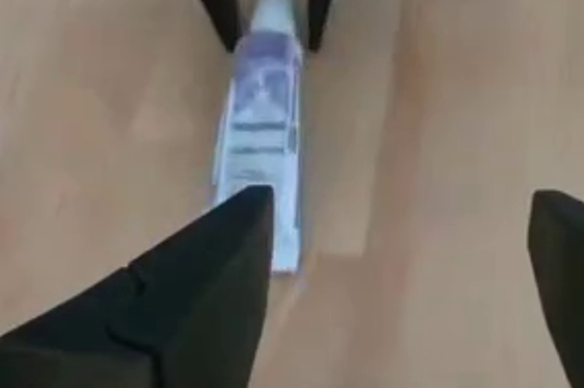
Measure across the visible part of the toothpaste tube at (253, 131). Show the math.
Physical size ≈ 2.7 cm
Endpoints: (219, 131), (299, 131)
Size in the image = 299 - 219 = 80 px
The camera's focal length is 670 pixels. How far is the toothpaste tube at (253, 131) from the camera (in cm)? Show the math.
Distance = focal length * physical size / size in the image = 670 * 2.7 / 80 = 22.6 cm
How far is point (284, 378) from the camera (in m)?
0.20
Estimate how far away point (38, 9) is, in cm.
27.8
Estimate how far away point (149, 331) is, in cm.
6.1
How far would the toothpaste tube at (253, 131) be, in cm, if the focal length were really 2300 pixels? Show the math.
Distance = focal length * physical size / size in the image = 2300 * 2.7 / 80 = 77.6 cm
